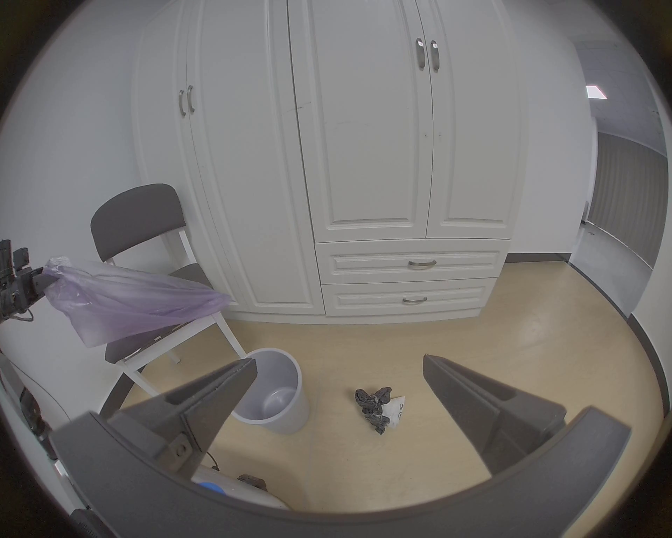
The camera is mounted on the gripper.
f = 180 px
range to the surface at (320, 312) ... 0.834 metres
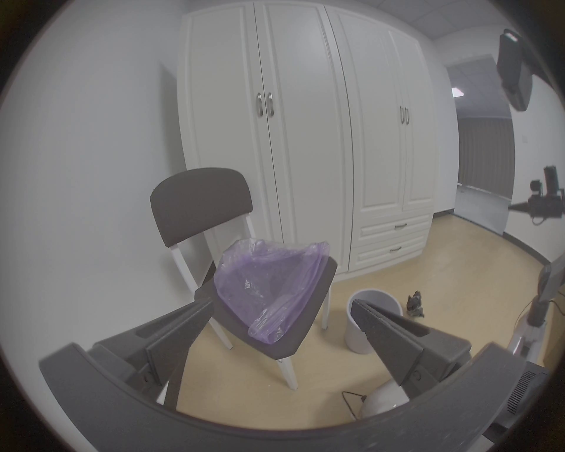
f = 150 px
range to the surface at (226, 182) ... 0.545 metres
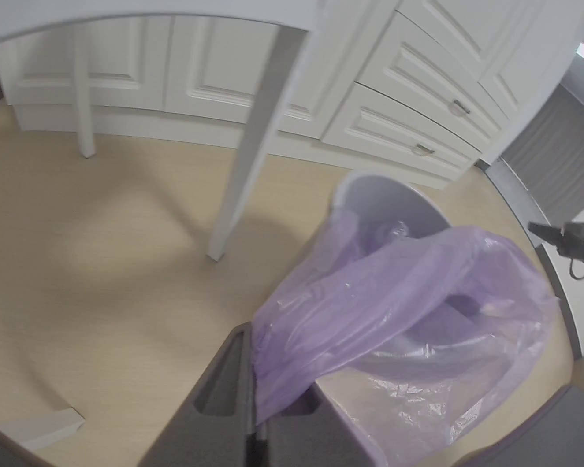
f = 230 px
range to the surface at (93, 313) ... 0.240 metres
